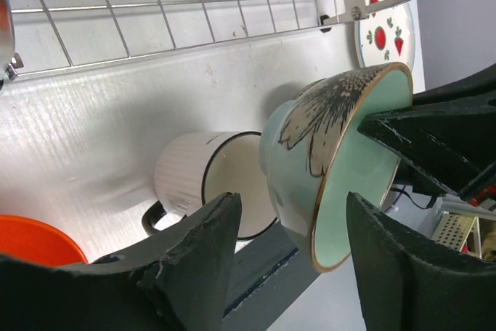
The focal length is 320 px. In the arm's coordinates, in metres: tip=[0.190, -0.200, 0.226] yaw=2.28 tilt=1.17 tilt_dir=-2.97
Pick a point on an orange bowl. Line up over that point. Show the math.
Orange bowl: pixel (19, 236)
Going straight down, the gripper lands at: (291, 197)
Offset right in the picture ≈ -0.074 m
Offset up in the picture ≈ -0.028 m
Picture right, in the arm's axes = (cos(yaw), sin(yaw)) = (cos(2.28), sin(2.28)) = (-0.651, 0.759)
Picture up, in the arm's axes = (-sin(yaw), cos(yaw)) = (-0.759, -0.651)
Move = offset right × picture right + offset up × picture up = -0.074 × (-0.651, 0.759) + (-0.028) × (-0.759, -0.651) = (0.069, -0.038) m
Goal = tip + move = (0.190, -0.200) + (0.069, -0.038) = (0.259, -0.238) m
Distance to move = √(0.069² + (-0.038)²) = 0.079 m
Lined up to begin with (within 0.02 m)? 0.079 ≥ 0.02, so no
